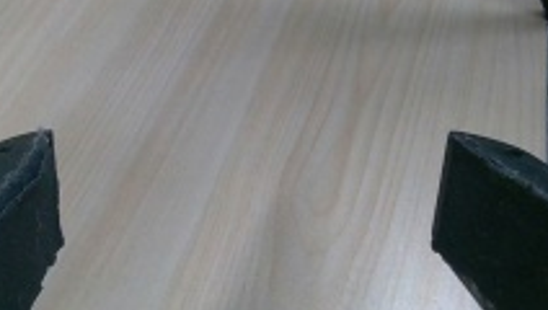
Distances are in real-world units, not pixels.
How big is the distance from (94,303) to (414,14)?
6.97 inches

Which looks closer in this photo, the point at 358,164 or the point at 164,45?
the point at 358,164

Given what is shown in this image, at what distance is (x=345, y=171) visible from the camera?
0.643ft

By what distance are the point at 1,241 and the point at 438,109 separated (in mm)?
178

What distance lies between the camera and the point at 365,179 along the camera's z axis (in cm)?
19.5

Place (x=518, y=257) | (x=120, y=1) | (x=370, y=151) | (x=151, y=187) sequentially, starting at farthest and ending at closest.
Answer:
1. (x=120, y=1)
2. (x=370, y=151)
3. (x=151, y=187)
4. (x=518, y=257)

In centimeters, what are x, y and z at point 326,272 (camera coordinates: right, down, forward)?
(1.5, 3.5, 17.4)

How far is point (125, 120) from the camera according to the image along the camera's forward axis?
196 millimetres

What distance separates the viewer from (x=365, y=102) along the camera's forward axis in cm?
21.6

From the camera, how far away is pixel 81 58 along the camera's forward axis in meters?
0.209

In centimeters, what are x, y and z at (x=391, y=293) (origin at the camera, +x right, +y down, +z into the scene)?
(3.4, 4.1, 17.3)

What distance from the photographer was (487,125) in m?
0.217

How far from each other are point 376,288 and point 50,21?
0.524 feet

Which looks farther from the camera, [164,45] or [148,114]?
[164,45]

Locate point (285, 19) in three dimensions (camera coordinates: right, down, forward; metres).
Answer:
(0.004, -0.057, 0.236)

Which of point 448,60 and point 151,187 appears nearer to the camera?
point 151,187

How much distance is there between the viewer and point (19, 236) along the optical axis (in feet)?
0.257

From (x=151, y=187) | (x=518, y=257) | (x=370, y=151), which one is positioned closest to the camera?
(x=518, y=257)

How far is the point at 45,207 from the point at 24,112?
4.59 inches

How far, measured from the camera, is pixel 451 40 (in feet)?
0.793

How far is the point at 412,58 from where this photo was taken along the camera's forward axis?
9.14 inches

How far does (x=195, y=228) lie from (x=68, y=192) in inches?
1.70

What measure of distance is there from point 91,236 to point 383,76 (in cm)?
12.6
